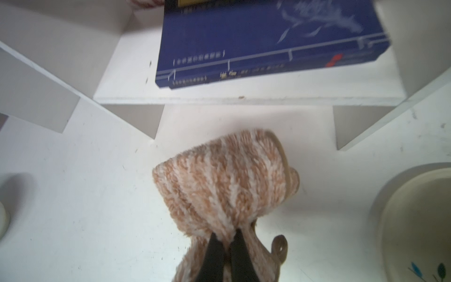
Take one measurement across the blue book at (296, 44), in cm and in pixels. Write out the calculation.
True span ≈ 20.4 cm
Edge pixels: (161, 44), (389, 44)
Apparent span = 389 - 161 = 228 px
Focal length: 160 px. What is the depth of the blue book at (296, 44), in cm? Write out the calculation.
Distance from the camera = focal length * true span / apparent span = 160 * 20.4 / 228 = 14.3 cm
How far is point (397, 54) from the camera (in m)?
0.138
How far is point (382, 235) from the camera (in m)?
0.189
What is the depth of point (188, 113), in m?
0.307
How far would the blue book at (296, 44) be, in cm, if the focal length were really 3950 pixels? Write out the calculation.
Distance from the camera = focal length * true span / apparent span = 3950 * 20.4 / 228 = 353.4 cm
